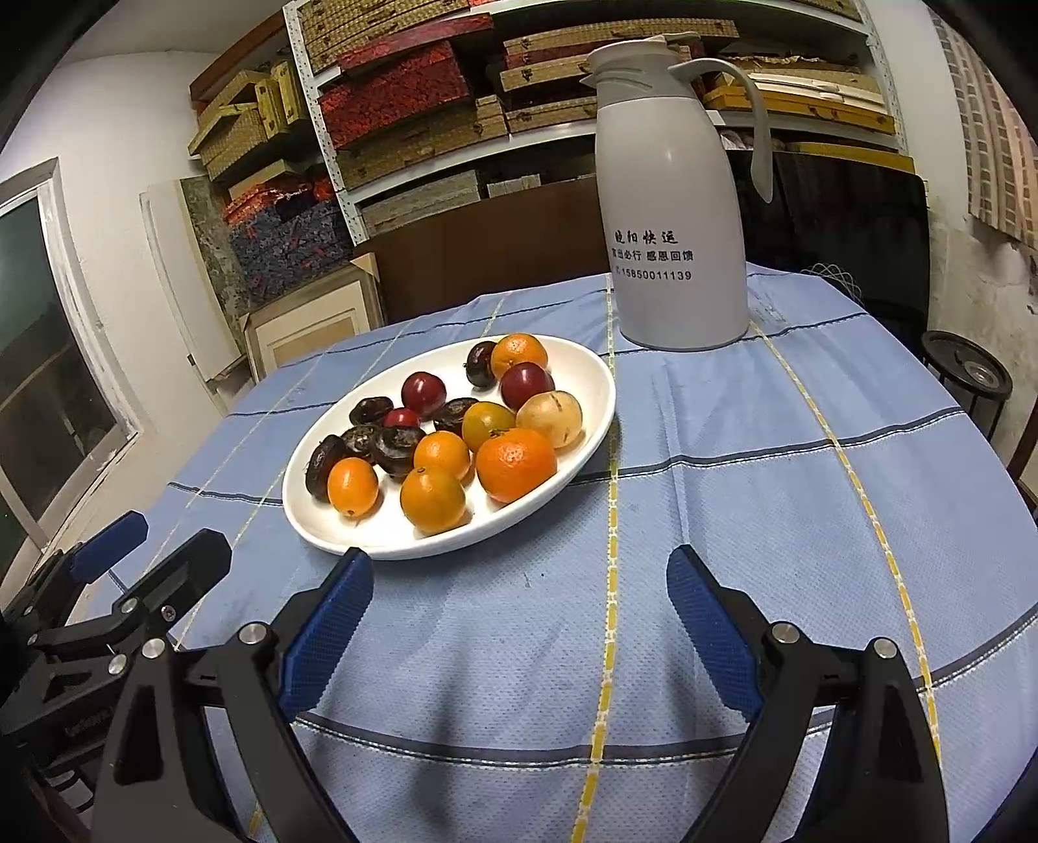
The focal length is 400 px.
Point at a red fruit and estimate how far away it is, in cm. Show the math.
Location: (423, 393)
Edge pixels: (412, 411), (435, 375)
Size in the image = √((435 - 412)² + (411 - 375)²) = 43 px
Real size ≈ 3.4 cm
Distance from the camera = focal length × real size / size in the image = 400 × 3.4 / 43 = 31.6 cm
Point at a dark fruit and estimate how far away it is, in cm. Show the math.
Location: (524, 382)
Edge pixels: (501, 395), (545, 371)
Size in the image = √((545 - 501)² + (395 - 371)²) = 50 px
Real size ≈ 3.6 cm
Distance from the camera = focal length × real size / size in the image = 400 × 3.6 / 50 = 28.8 cm
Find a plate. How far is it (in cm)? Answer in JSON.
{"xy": [383, 534], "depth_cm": 23.6}
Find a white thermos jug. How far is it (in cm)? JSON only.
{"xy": [668, 200], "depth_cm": 26.6}
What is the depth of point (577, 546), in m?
0.207
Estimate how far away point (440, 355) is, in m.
0.386
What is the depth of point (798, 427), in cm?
22.5
